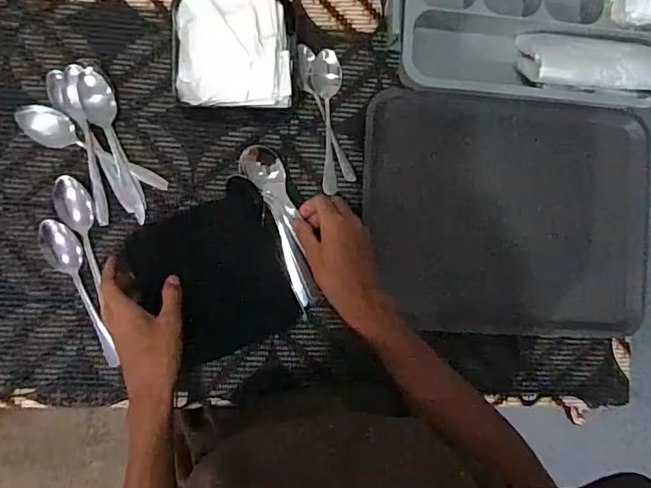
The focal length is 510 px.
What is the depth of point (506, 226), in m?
0.62
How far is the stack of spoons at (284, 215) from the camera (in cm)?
58.3
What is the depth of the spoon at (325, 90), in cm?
60.2
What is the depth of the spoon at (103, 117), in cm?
56.4
